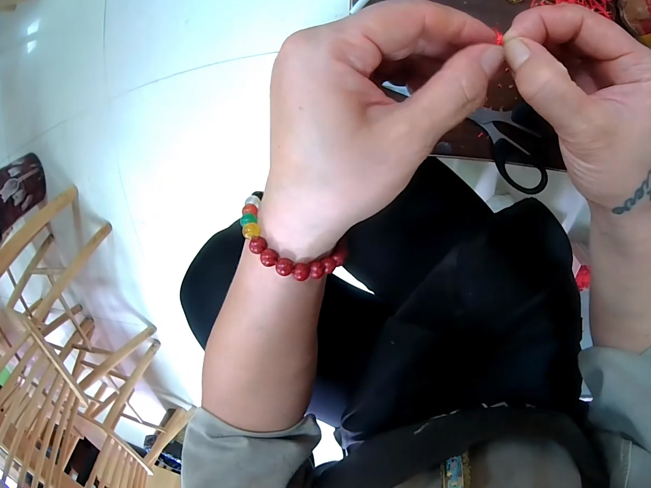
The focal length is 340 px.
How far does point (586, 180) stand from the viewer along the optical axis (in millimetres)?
115

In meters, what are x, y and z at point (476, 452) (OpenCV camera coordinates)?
(0.090, 0.129, 0.166)

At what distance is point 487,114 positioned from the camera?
21.3 centimetres

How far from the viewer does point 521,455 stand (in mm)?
149

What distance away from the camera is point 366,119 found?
113 mm

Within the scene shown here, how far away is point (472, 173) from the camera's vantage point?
64.4 cm

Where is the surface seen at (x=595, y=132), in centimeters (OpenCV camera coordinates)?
(10.1, -5.0, 9.7)

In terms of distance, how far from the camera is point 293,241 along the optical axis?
0.481 feet

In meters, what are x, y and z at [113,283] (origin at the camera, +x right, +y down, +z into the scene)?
(-0.853, 0.113, 1.148)

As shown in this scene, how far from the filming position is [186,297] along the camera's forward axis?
282mm

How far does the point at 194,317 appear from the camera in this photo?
28.1cm

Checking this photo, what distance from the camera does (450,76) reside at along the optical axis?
109 mm
